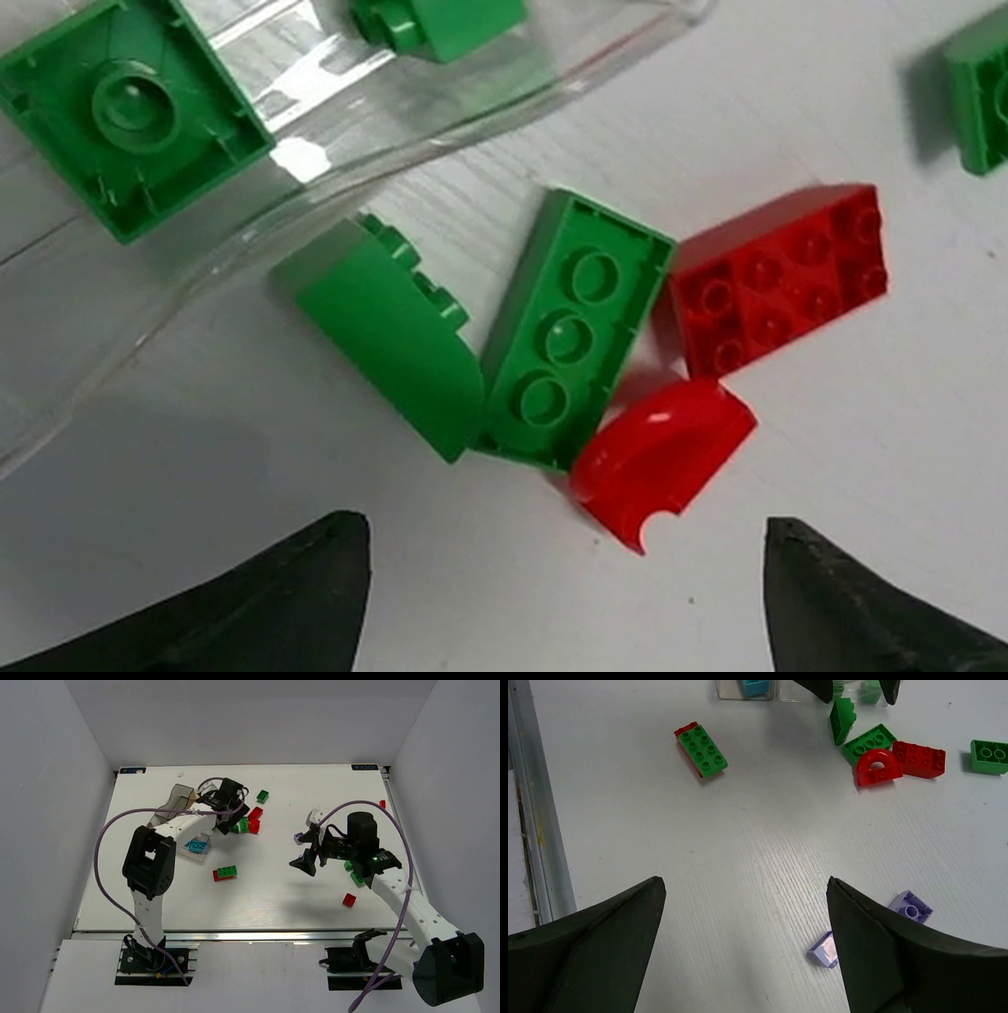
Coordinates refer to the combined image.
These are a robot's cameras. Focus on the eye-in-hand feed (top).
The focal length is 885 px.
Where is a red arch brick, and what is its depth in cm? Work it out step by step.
Location: (663, 462)
Edge pixels: (595, 522), (720, 383)
Size in pixels = √((720 - 595)² + (522 - 383)²) = 187 px
Actual size ≈ 4.8 cm
Depth = focal length · actual size / size in pixels = 885 · 4.8 / 187 = 22.7 cm
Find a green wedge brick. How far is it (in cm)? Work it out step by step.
Location: (387, 327)
Edge pixels: (317, 240), (479, 408)
Size in pixels = √((479 - 317)² + (408 - 240)²) = 233 px
Actual size ≈ 4.6 cm
Depth = focal length · actual size / size in pixels = 885 · 4.6 / 233 = 17.5 cm
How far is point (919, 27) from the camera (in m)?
0.24
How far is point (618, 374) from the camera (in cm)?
21.8
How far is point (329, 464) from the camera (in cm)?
20.6
